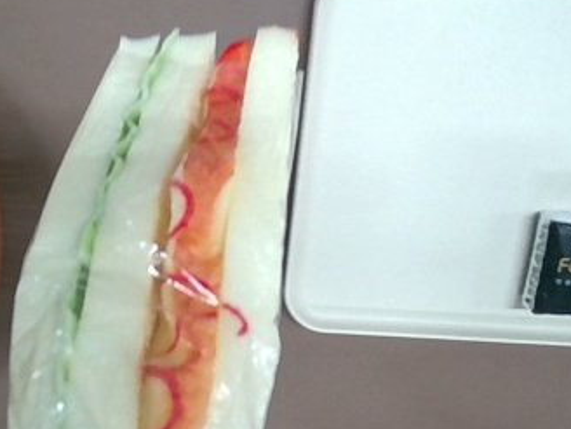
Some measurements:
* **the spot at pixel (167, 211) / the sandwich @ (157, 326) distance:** 3 cm.
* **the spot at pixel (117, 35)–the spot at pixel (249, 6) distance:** 9 cm.
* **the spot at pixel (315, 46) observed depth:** 47 cm.
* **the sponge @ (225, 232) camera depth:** Not in this picture.
